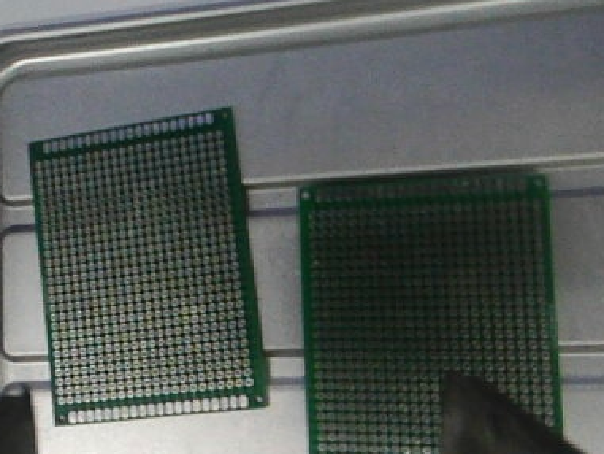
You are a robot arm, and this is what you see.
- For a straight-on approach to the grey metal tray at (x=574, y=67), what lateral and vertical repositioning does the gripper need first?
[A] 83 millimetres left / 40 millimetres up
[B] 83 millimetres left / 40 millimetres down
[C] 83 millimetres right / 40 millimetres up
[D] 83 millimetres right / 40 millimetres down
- C
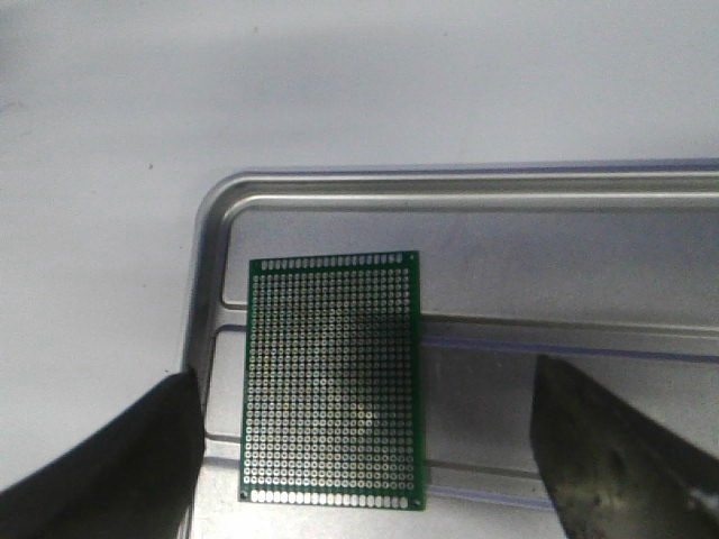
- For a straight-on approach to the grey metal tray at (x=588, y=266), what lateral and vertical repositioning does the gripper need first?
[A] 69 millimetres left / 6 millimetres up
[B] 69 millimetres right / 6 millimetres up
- B
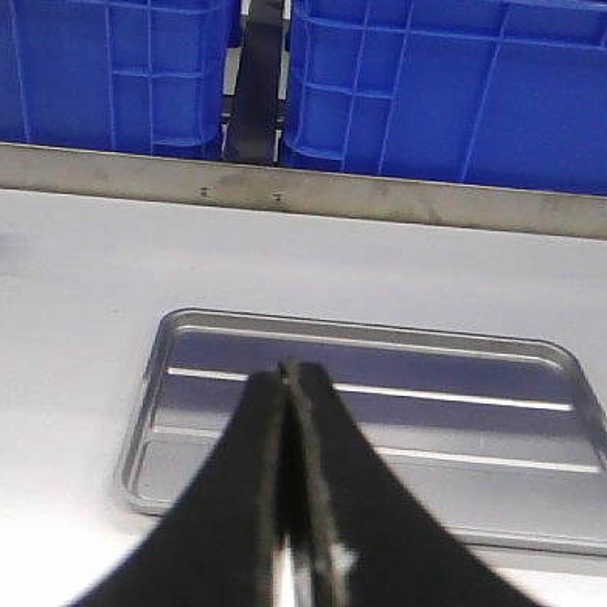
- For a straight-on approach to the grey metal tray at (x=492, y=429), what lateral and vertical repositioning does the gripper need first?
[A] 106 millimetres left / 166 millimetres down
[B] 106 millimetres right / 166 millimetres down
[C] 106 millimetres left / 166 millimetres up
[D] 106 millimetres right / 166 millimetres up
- B
